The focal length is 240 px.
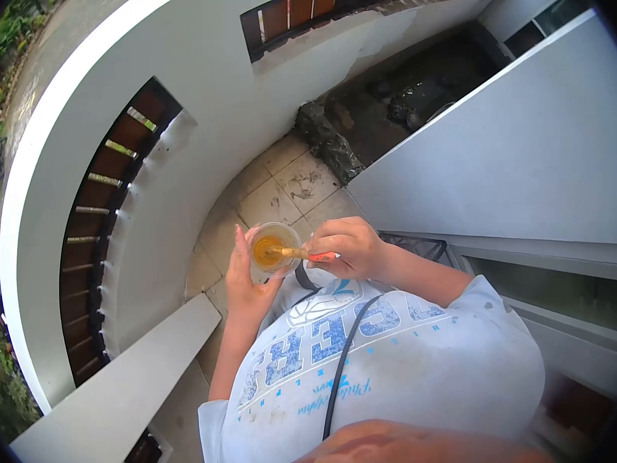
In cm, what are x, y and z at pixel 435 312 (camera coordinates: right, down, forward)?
(15.0, 9.5, 23.7)

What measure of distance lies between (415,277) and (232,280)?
0.934ft

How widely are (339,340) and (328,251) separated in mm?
103

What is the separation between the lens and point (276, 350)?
287 millimetres

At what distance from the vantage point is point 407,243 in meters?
1.186

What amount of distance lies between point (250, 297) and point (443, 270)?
322 millimetres

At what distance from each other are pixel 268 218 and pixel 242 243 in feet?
3.881

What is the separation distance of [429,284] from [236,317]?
31.8 cm

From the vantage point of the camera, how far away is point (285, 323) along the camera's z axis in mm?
345

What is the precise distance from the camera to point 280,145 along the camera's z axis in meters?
1.563

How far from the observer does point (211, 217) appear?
1526mm

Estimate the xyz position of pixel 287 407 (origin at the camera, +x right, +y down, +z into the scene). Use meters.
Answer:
(-0.018, 0.174, 0.185)

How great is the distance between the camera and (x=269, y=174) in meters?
1.531

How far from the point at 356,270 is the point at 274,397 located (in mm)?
195

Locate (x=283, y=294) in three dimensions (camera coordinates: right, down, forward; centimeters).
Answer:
(-4.8, 12.4, 45.5)

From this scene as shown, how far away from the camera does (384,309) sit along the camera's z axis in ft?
0.868

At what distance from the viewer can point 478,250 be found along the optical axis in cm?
76.8

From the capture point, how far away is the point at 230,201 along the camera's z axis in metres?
1.503
